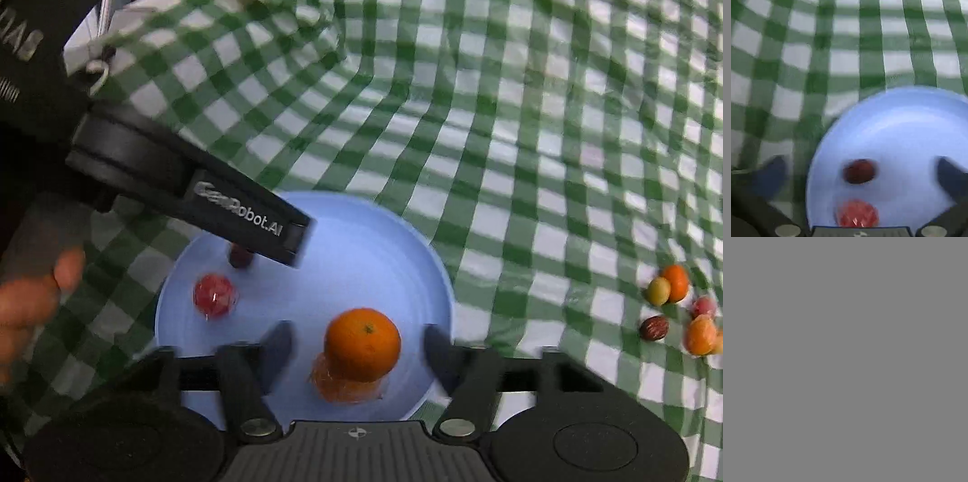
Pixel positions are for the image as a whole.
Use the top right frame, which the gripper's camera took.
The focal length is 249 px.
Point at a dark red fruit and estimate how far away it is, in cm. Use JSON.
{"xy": [859, 171], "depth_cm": 19.6}
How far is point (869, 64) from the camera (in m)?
0.279
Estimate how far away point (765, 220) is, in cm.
6.3
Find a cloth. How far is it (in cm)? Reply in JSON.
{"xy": [870, 8], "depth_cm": 32.3}
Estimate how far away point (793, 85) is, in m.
0.250
